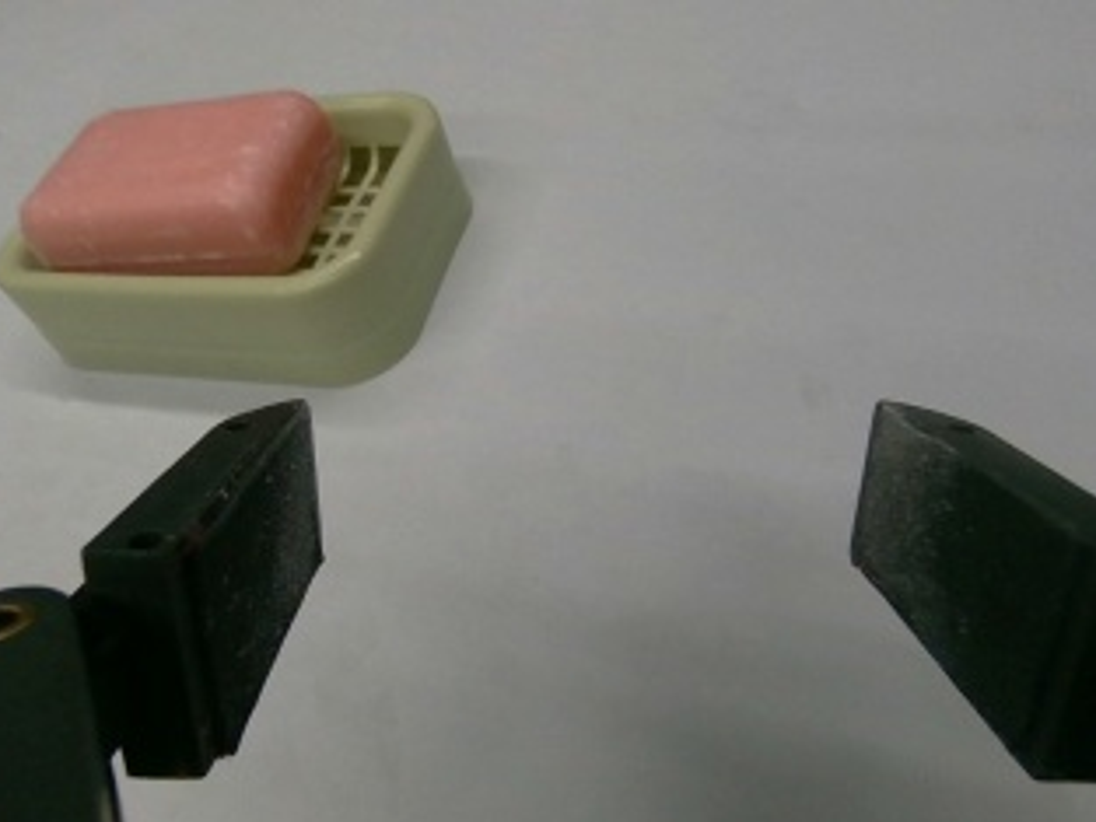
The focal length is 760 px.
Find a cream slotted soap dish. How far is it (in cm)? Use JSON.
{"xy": [379, 292], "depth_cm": 18.8}
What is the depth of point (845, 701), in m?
0.13
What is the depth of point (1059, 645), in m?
0.07
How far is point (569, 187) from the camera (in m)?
0.23
